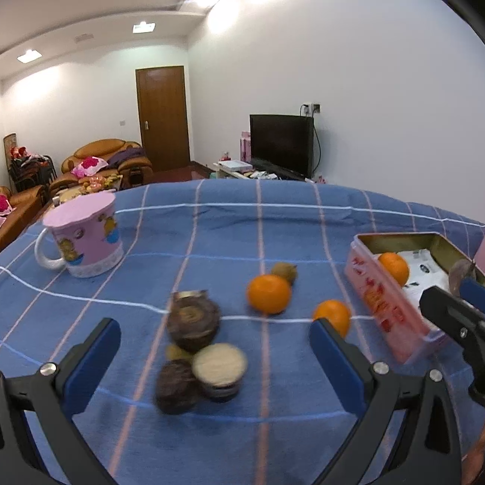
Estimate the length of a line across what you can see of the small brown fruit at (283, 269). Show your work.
Physical size ≈ 2.6 cm
Endpoints: (274, 264), (296, 277)
Size in pixels = √((296 − 274)² + (277 − 264)²) = 26 px
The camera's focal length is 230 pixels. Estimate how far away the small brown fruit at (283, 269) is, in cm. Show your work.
Distance from the camera = focal length × physical size ÷ size in pixels = 230 × 2.6 ÷ 26 = 23.0 cm
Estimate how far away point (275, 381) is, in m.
0.143
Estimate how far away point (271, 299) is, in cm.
19.0
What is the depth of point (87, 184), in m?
1.723
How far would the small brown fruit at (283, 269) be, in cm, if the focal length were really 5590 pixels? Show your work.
Distance from the camera = focal length × physical size ÷ size in pixels = 5590 × 2.6 ÷ 26 = 559.0 cm
